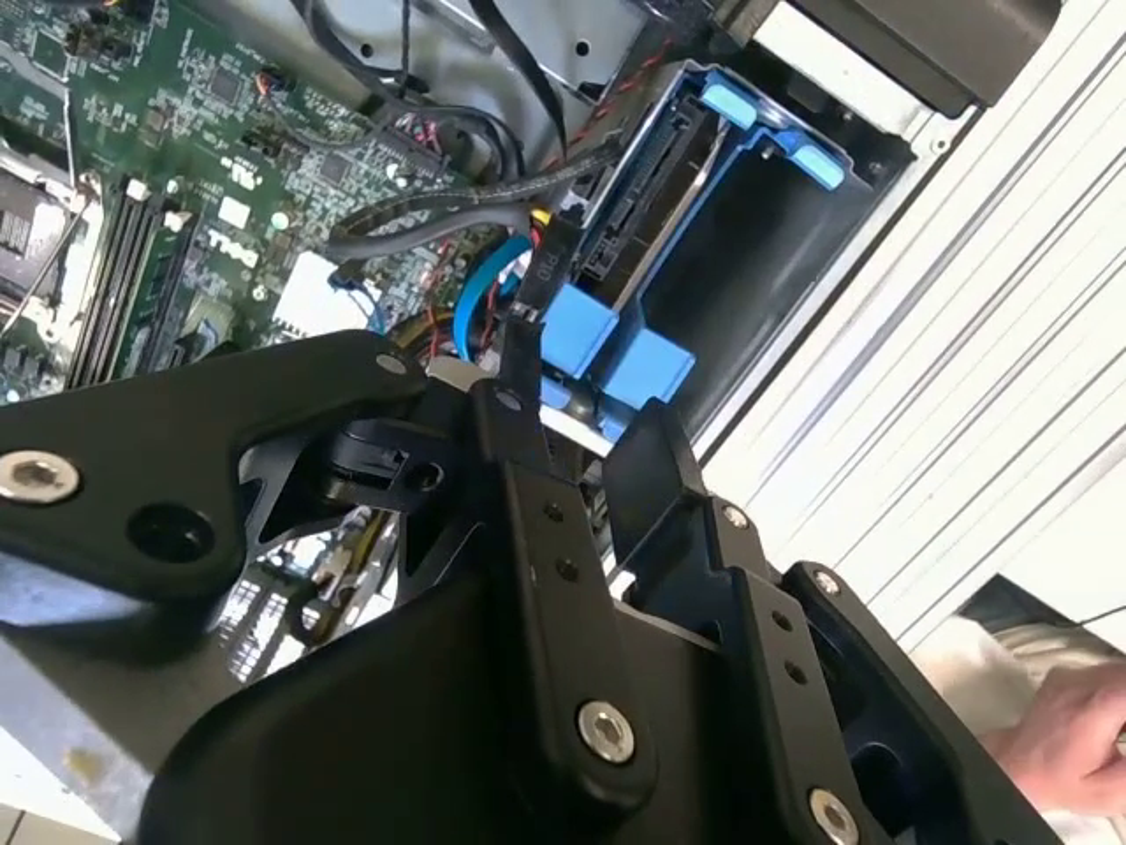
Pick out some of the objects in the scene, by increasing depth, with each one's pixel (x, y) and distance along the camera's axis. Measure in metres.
black cable: [368, 219], 0.199 m
black cable: [491, 23], 0.221 m
black cable: [518, 215], 0.226 m
blue cable: [477, 286], 0.260 m
black cable: [312, 141], 0.329 m
green circuit board: [159, 102], 0.330 m
black cable: [500, 139], 0.331 m
black cable: [307, 592], 0.423 m

